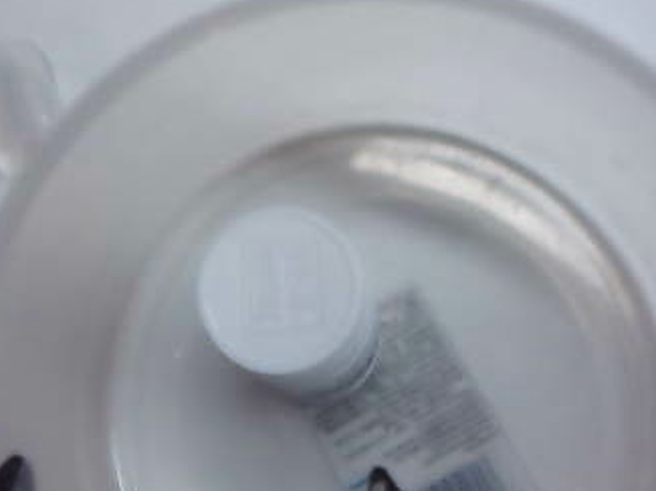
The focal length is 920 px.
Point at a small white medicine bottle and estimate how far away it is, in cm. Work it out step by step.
Position in the image: (299, 308)
Edges: (210, 339), (362, 273)
Apparent size = √((362 − 210)² + (339 − 273)²) = 166 px
True size ≈ 3.1 cm
Depth = focal length × true size ÷ apparent size = 920 × 3.1 ÷ 166 = 17.2 cm
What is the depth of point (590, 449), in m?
0.21
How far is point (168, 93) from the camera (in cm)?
26.2
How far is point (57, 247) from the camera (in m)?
0.25
